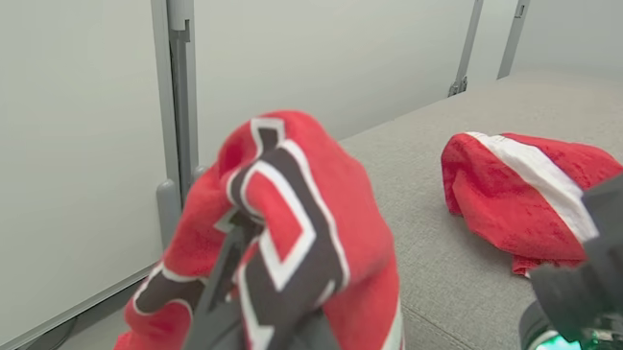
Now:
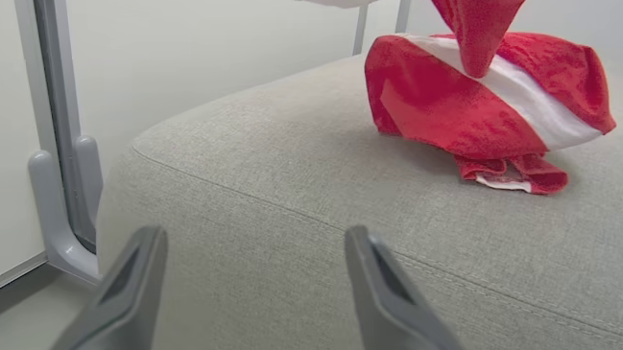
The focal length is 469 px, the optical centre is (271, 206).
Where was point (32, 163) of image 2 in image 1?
[159, 190]
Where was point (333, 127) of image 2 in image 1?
[410, 202]
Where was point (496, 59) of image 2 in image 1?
[556, 173]
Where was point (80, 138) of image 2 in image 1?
[198, 168]
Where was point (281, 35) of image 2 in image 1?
[383, 65]
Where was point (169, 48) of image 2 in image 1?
[277, 88]
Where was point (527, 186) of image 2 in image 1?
hidden
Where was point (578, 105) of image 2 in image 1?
hidden
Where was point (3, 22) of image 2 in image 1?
[147, 81]
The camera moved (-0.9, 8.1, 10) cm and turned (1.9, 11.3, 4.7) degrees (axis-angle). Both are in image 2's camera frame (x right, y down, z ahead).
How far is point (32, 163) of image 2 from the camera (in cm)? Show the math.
Match in image 1: (159, 190)
Lens distortion: small
With the camera's turn undone = (159, 190) rotated by (-1.9, -11.3, -4.7) degrees = (55, 219)
Parallax in y = 219 − 163 = 56 px
Pixels from centre = 219 − 206 = 13 px
Depth = (focal length × move down − pixels from centre × move ahead) ÷ parallax = (469 × 8.1 − 13 × 10) ÷ 56 = (3798.9 − 130) ÷ 56 = 3668.9 ÷ 56 = 65.5 cm
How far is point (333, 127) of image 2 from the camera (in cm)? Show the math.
Match in image 1: (410, 202)
Lens distortion: small
With the camera's turn undone = (410, 202) rotated by (-1.9, -11.3, -4.7) degrees = (314, 210)
Parallax in y = 210 − 127 = 83 px
Pixels from centre = 210 − 206 = 4 px
Depth = (focal length × move down − pixels from centre × move ahead) ÷ parallax = (469 × 8.1 − 4 × 10) ÷ 83 = (3798.9 − 40) ÷ 83 = 3758.9 ÷ 83 = 45.3 cm
